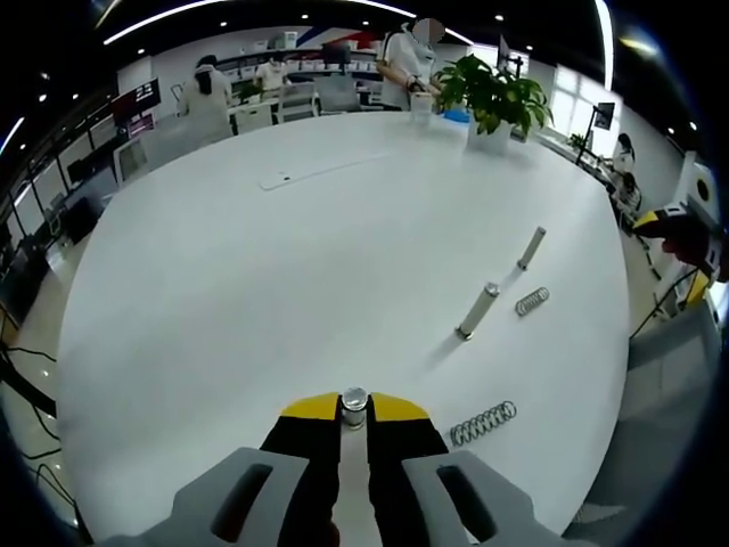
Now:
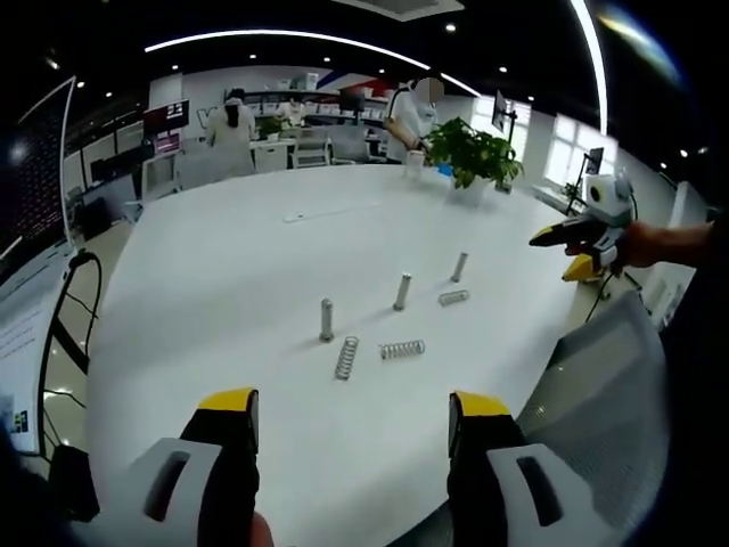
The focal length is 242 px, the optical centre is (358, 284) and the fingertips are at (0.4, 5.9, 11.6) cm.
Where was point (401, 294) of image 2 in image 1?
[475, 316]
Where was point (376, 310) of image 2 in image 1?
[435, 345]
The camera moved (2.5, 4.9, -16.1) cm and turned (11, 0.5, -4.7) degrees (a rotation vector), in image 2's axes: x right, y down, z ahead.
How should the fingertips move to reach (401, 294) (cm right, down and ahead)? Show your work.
Same point in image 1: (475, 316)
Lens distortion: small
Without the rotation = (475, 316) rotated by (-11, -0.5, 4.7) degrees = (473, 375)
Parallax in y = 375 - 294 = 81 px
Pixels from centre = 375 - 284 = 91 px
Depth = (focal length * move down - pixels from centre * move ahead) / parallax = (242 * 4.9 - 91 * (-16.1)) / 81 = (1185.8 - (-1465.1)) / 81 = 2650.9 / 81 = 32.7 cm
Right of the camera = (x - centre x) * depth / focal length = (401 - 358) * 32.7 / 242 = 5.8 cm
Down from the camera = (y - centre y) * depth / focal length = (294 - 284) * 32.7 / 242 = 1.4 cm
Offset = (right, down, depth) - fingertips = (5.8, 1.4, 32.7) - (0.4, 5.9, 11.6) = (5.4, -4.5, 21.1) cm
Is that point where the fingertips would close? no
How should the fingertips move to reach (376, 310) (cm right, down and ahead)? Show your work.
Same point in image 1: (435, 345)
Lens distortion: small
Without the rotation = (435, 345) rotated by (-11, -0.5, 4.7) degrees = (431, 404)
Parallax in y = 404 - 310 = 94 px
Pixels from centre = 404 - 284 = 120 px
Depth = (focal length * move down - pixels from centre * move ahead) / parallax = (242 * 4.9 - 120 * (-16.1)) / 94 = (1185.8 - (-1932)) / 94 = 3117.8 / 94 = 33.2 cm
Right of the camera = (x - centre x) * depth / focal length = (376 - 358) * 33.2 / 242 = 2.5 cm
Down from the camera = (y - centre y) * depth / focal length = (310 - 284) * 33.2 / 242 = 3.6 cm
Offset = (right, down, depth) - fingertips = (2.5, 3.6, 33.2) - (0.4, 5.9, 11.6) = (2.1, -2.3, 21.6) cm
Is that point where the fingertips would close? no
